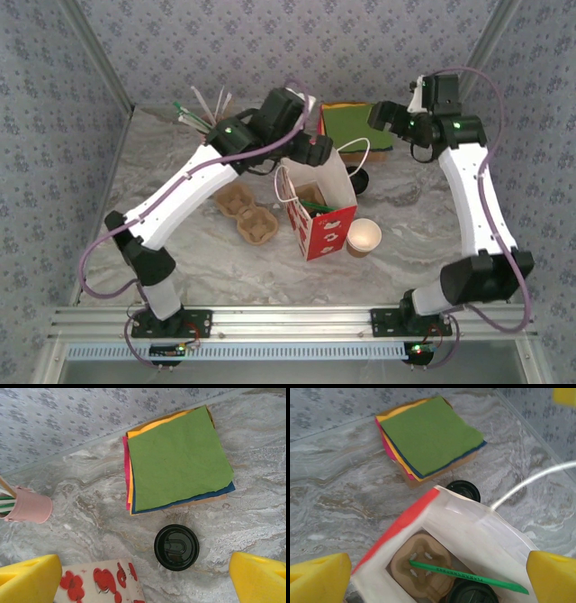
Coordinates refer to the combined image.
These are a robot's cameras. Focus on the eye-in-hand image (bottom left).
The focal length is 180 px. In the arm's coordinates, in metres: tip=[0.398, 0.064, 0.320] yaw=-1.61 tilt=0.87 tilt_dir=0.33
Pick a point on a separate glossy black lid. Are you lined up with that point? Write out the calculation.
Separate glossy black lid: pixel (176, 546)
Going straight down, the gripper lands at: (203, 559)
Offset right in the image ≈ -0.049 m
Offset up in the image ≈ 0.025 m
Image right, in the arm's axes = (cos(yaw), sin(yaw)) = (cos(-1.61), sin(-1.61)) = (-0.039, -0.999)
Image up, in the arm's axes = (-sin(yaw), cos(yaw)) = (0.999, -0.039)
Move = offset right × image right + offset up × image up = -0.049 × (-0.039, -0.999) + 0.025 × (0.999, -0.039) = (0.027, 0.048) m
Goal = tip + move = (0.398, 0.064) + (0.027, 0.048) = (0.425, 0.112) m
Distance to move = √(0.027² + 0.048²) = 0.055 m
Lined up (within 0.02 m)? 0.055 ≥ 0.02, so no
